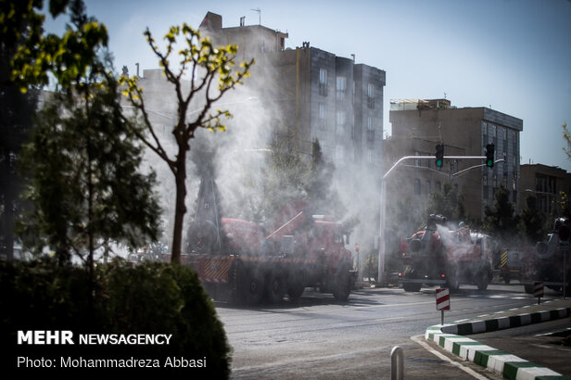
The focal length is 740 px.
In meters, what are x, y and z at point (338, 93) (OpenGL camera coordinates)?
(4.78, 8.68, -65.94)

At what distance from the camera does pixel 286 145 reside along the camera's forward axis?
37.5m

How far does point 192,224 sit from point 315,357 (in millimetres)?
13168

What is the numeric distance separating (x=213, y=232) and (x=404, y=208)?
27.7 meters

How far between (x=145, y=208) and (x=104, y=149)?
0.66 meters

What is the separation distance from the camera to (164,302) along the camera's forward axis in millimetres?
6347

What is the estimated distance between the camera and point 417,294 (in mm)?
32653

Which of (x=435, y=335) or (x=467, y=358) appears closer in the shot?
(x=467, y=358)

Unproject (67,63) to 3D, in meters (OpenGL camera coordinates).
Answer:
(-1.93, 1.12, -6.49)

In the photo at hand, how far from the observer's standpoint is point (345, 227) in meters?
31.0

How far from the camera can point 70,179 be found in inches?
266

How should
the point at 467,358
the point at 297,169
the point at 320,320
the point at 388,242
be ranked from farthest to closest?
the point at 388,242, the point at 297,169, the point at 320,320, the point at 467,358

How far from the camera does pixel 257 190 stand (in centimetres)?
3387

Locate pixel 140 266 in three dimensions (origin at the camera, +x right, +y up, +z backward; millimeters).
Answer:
(-1294, -682, -6558)

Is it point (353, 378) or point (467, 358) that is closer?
point (353, 378)

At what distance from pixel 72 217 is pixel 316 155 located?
32.4 metres

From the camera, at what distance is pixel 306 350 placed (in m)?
12.9

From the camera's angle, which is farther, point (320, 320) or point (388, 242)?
point (388, 242)

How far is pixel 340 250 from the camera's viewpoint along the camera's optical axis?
2900cm

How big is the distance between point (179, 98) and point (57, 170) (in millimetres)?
1694

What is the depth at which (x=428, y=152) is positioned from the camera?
250ft

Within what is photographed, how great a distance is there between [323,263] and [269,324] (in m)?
10.1

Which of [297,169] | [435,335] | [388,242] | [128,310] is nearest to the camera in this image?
[128,310]
